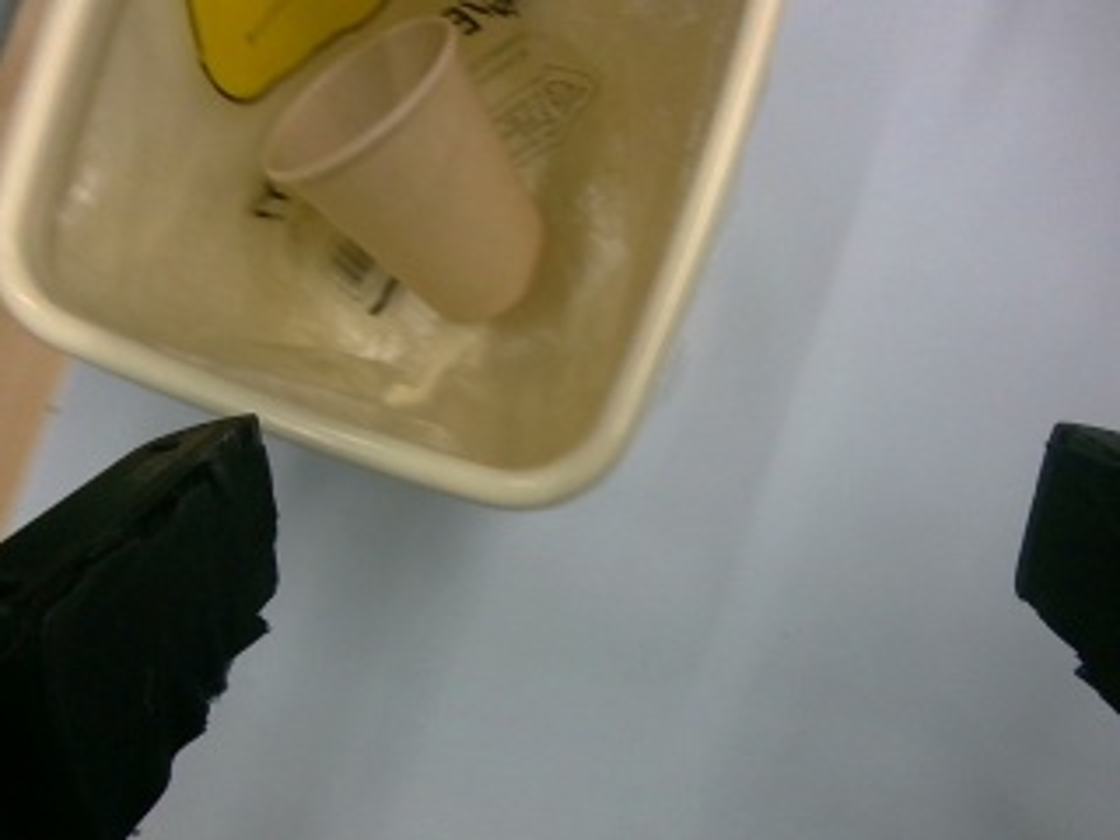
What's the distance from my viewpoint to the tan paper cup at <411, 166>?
That's 22.5cm.
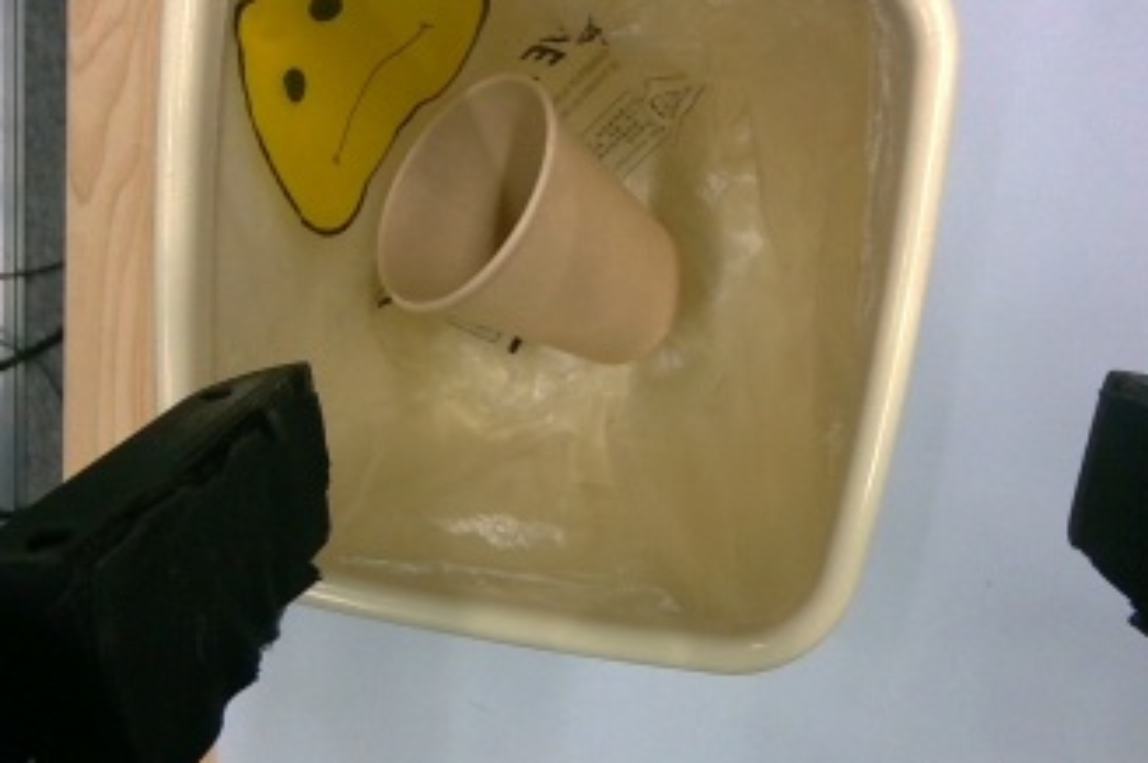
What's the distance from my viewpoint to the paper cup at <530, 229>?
That's 19.7cm.
